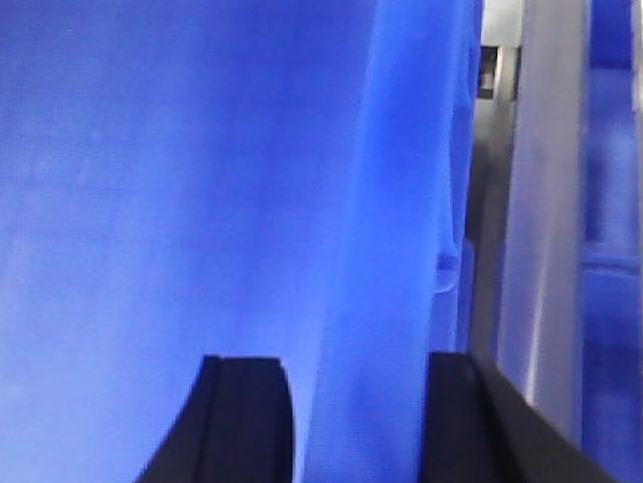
Question: Camera distance of the point at (115, 458) (m)? Tell me briefly.
Answer: About 0.274 m.

Question: How far back from the lens is the point at (174, 8) (m)? Tell me briefly.
Answer: Somewhere near 0.334 m.

Question: Now find how far the point at (92, 409) is from the point at (174, 8). Report lengths in m. Tell me briefly.
Answer: Around 0.179 m, point to point.

Question: I need the actual distance from the point at (391, 342) to the point at (43, 293), not the on-screen one. Report lengths in m. Tell me briefly.
Answer: That's roughly 0.220 m.

Question: farther from camera: the point at (391, 342) than the point at (43, 293)? Yes or no?
Answer: No.

Question: the depth at the point at (208, 257) (m)? Tell me briefly.
Answer: Maybe 0.288 m.

Question: Give me the range from the camera to the point at (92, 409). Report lengths in m. Tell me briefly.
Answer: Around 0.276 m.

